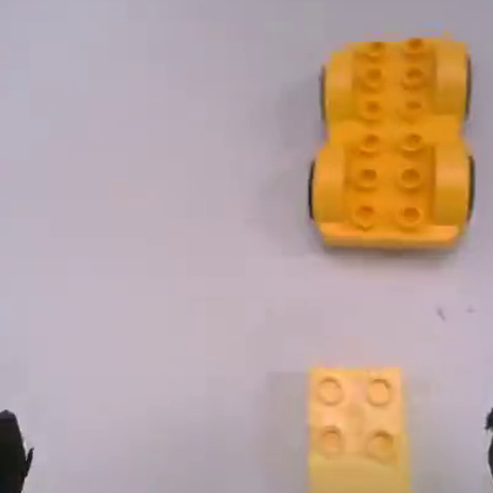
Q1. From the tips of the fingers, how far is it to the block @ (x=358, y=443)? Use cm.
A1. 7.5

